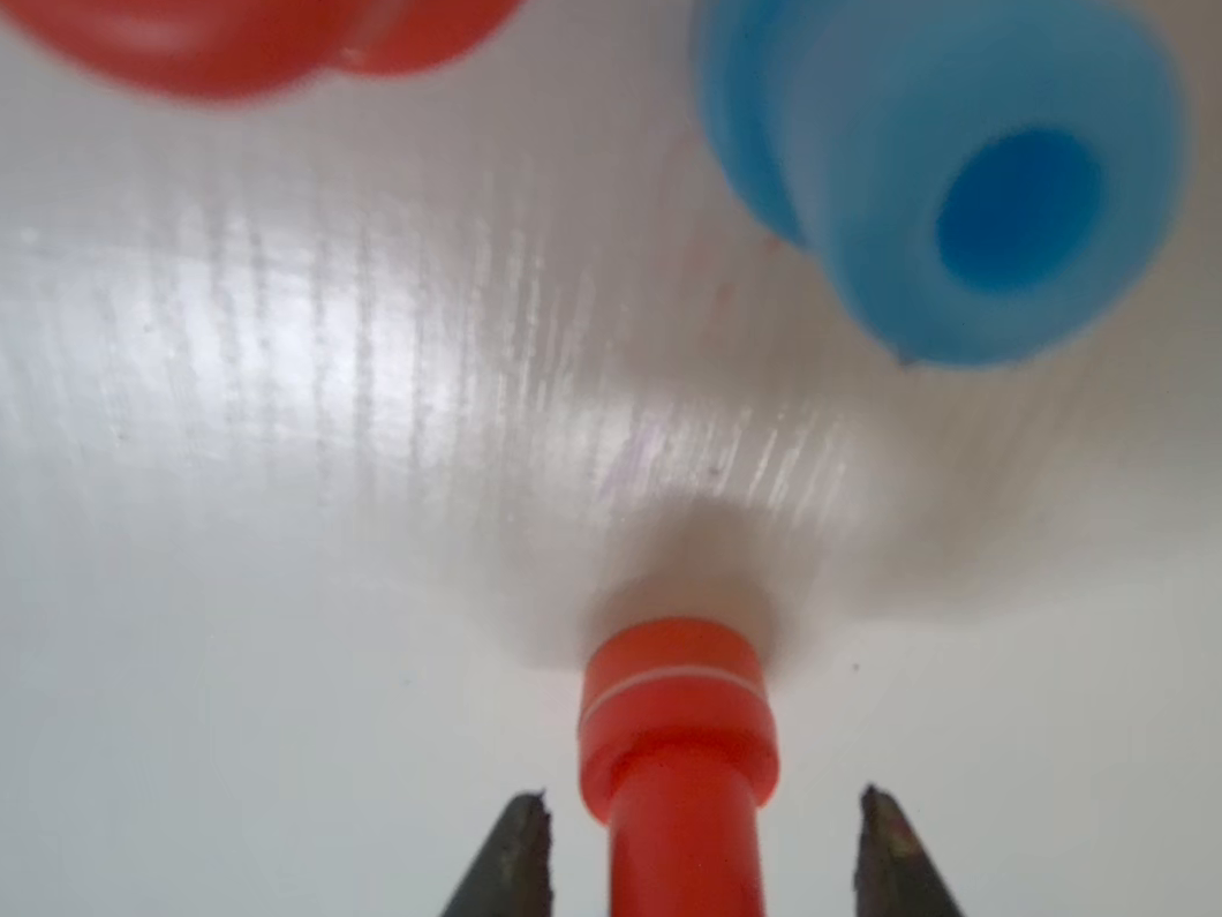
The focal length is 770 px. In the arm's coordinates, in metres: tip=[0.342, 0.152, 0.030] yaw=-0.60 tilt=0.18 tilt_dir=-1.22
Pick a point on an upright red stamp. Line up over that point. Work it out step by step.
Upright red stamp: at (676, 713)
Where the gripper would land: (707, 849)
Gap right in the picture ≈ -0.003 m
Gap up in the picture ≈ 0.013 m
Picture right, in the arm's axes = (cos(yaw), sin(yaw)) = (cos(-0.60), sin(-0.60)) = (0.825, -0.565)
Picture up, in the arm's axes = (-sin(yaw), cos(yaw)) = (0.565, 0.825)
Move = gap right * picture right + gap up * picture up = -0.003 * (0.825, -0.565) + 0.013 * (0.565, 0.825) = (0.005, 0.012) m
Target = tip + move = (0.342, 0.152) + (0.005, 0.012) = (0.347, 0.164) m
Length of the move = sqrt(0.005^2 + 0.012^2) = 0.013 m
Lined up before moving (within 0.02 m)? 0.013 < 0.02, so yes
